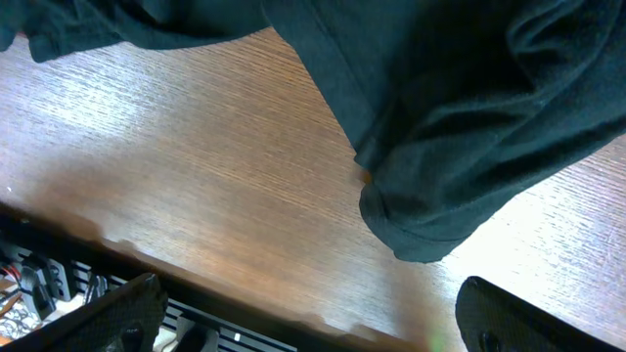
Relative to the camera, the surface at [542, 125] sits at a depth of 13.8 cm.
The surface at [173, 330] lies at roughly 34.2 cm from the camera.
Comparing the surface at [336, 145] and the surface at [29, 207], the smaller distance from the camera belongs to the surface at [336, 145].
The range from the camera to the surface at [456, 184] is 16.0 cm.
